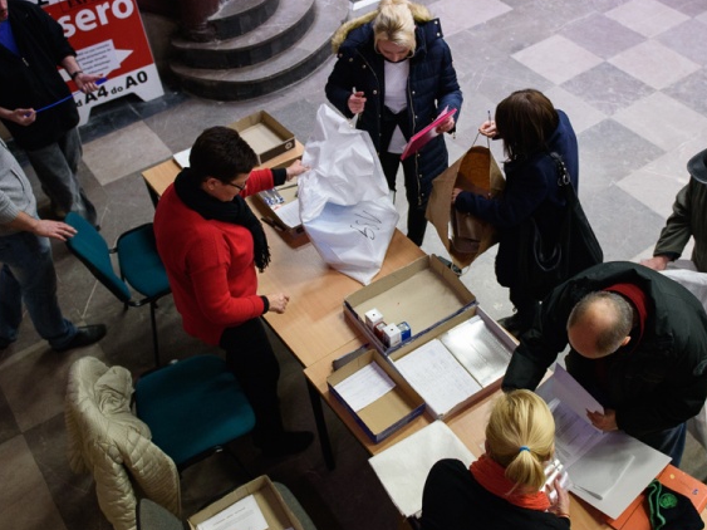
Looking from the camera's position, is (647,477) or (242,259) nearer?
(647,477)

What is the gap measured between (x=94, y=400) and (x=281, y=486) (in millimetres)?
812

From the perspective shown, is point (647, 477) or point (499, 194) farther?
point (499, 194)

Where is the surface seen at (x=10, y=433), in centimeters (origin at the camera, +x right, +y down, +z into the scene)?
(-182, 90, 412)

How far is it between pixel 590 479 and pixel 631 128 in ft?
12.1

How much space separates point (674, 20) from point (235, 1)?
3.91m

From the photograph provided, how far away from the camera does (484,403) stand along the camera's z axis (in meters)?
2.96

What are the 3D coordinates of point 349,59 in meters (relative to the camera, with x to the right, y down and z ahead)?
(-0.01, -1.06, 3.87)

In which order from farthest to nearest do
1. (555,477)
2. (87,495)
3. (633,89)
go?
(633,89), (87,495), (555,477)

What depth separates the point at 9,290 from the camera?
430 centimetres

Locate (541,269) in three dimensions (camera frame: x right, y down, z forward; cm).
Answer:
(87, 2, 335)

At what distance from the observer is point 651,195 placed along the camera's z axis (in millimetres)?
4983

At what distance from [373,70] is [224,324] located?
156 centimetres

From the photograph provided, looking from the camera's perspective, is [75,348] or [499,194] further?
[75,348]

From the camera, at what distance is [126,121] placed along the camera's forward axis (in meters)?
6.18

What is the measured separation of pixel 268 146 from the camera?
4.31 metres

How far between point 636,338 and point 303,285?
160 cm

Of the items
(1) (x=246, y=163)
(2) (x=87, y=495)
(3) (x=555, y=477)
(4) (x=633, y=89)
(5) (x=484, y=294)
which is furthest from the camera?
(4) (x=633, y=89)

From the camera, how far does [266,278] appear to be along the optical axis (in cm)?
356

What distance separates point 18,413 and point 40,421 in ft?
0.50

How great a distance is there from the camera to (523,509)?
208cm

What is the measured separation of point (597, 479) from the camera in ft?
8.43

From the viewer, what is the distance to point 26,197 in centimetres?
386
